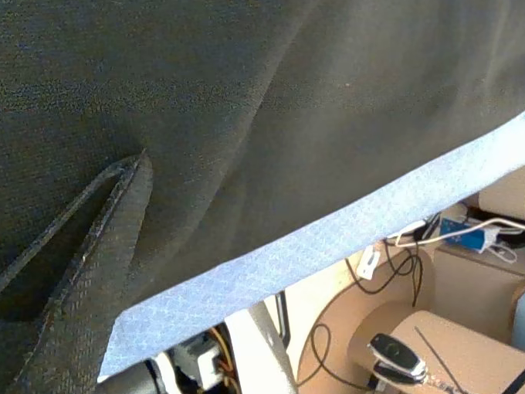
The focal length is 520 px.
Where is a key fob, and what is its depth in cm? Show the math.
Location: (391, 350)
Edges: (370, 340), (425, 371)
Size in pixels = sqrt((425 - 370)**2 + (371 - 340)**2) = 63 px
Real size ~ 5.7 cm
Depth = focal length * real size / size in pixels = 520 * 5.7 / 63 = 47.0 cm
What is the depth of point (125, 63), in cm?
12.3
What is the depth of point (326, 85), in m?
0.18
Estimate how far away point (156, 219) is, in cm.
14.3
